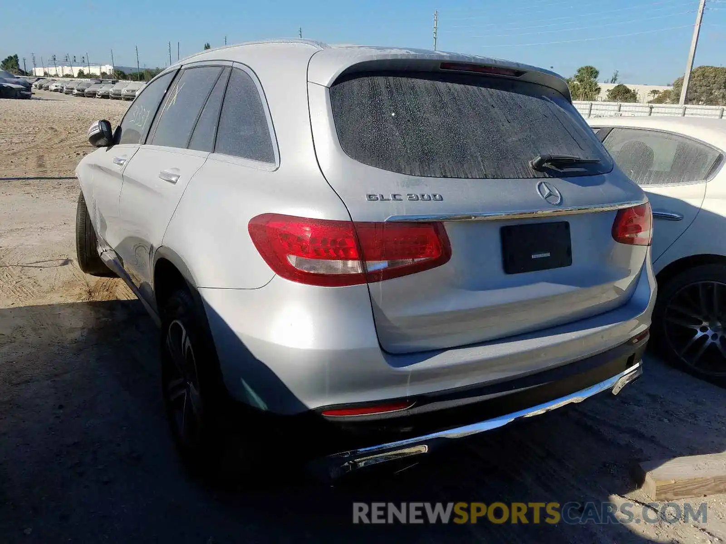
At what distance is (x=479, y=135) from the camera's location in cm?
226

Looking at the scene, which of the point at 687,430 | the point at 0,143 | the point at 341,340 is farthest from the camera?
the point at 0,143

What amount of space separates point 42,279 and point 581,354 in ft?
15.5

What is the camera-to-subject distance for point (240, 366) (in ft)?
6.85

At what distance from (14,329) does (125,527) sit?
2.51 metres

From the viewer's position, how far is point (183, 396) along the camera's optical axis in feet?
9.04

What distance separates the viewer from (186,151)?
9.56ft

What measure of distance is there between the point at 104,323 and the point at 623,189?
3677 mm

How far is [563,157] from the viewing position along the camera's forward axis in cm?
238

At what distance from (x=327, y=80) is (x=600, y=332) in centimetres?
146

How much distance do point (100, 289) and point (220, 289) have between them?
3476 mm

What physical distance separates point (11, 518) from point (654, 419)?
10.5 ft

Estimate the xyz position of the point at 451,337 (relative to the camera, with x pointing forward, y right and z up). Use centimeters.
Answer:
(206, 31, -23)

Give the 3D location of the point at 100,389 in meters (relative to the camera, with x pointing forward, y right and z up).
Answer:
(3.42, -1.52, -0.68)

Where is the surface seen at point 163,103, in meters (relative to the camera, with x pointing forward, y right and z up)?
(3.54, -1.20, 1.01)

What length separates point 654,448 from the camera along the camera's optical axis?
9.99ft

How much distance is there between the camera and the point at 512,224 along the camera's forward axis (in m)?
2.14

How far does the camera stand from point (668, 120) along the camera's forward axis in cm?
434

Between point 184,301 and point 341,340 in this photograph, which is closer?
point 341,340

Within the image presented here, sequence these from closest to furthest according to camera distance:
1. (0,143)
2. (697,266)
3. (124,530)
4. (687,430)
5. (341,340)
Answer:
1. (341,340)
2. (124,530)
3. (687,430)
4. (697,266)
5. (0,143)

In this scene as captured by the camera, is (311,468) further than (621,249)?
No

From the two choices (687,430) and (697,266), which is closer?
(687,430)

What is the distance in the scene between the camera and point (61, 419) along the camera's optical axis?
310 centimetres
